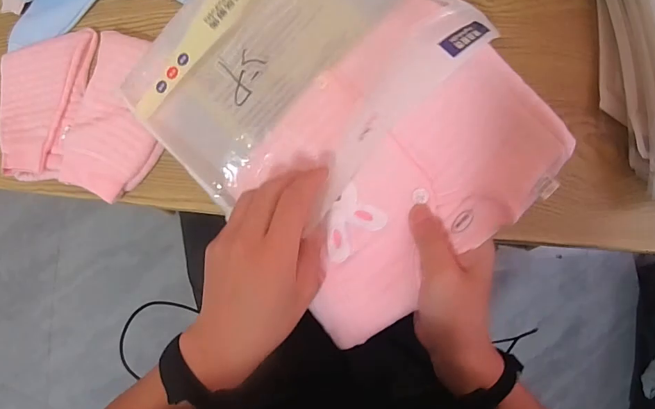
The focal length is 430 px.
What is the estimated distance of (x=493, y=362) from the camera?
0.297 meters

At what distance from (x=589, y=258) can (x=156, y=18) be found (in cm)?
122.2

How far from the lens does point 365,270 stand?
1.070ft

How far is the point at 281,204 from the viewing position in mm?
288

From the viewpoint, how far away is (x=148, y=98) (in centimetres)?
38.1

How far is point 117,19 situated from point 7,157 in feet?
0.718

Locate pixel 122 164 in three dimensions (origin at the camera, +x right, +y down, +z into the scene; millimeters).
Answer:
(-202, -39, 386)

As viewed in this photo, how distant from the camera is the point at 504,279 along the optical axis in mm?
1065

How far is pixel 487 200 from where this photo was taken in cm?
29.9

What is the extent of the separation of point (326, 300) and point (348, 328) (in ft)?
0.094

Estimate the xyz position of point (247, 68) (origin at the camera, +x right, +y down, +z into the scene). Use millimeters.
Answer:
(-69, -120, 359)

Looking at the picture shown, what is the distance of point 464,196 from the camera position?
318 millimetres

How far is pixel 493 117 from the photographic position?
11.59 inches

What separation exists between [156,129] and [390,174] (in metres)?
0.228

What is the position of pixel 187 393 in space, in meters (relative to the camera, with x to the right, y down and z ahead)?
(-0.099, 0.141, 0.280)

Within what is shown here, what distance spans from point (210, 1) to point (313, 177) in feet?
0.700

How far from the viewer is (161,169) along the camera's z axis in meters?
0.413
